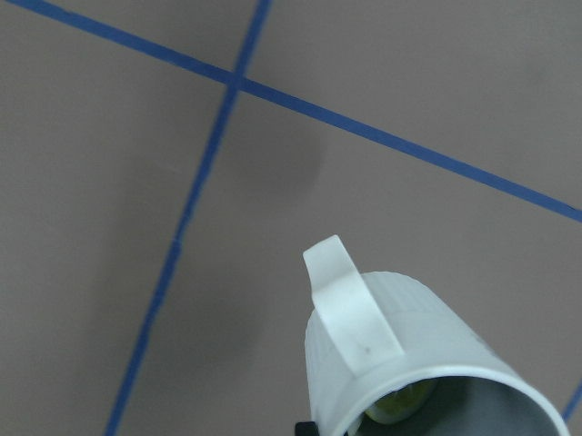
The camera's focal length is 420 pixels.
What depth would a depth sensor at the camera report for the point at (162, 95)?
1) 61 millimetres 2) 185 millimetres 3) 323 millimetres 4) 106 millimetres
3
is the point at (225, 385) closer than 700 millimetres to the camera
1) Yes 2) No
1
Does the point at (66, 24) lie beyond 200 millimetres of the camera?
1) No 2) Yes
2
Checking: how far is the point at (293, 67) from my camera right now?
1) 325 millimetres 2) 154 millimetres
1
How much distance separates the camera from the point at (185, 360)?
1) 786 millimetres 2) 367 millimetres 3) 171 millimetres
2
Compute the depth of the point at (121, 336) in camera coordinates.
1) 358 millimetres 2) 590 millimetres
1
Tell me the distance between the camera and the point at (189, 376).
1) 226 millimetres 2) 138 millimetres 3) 370 millimetres
3
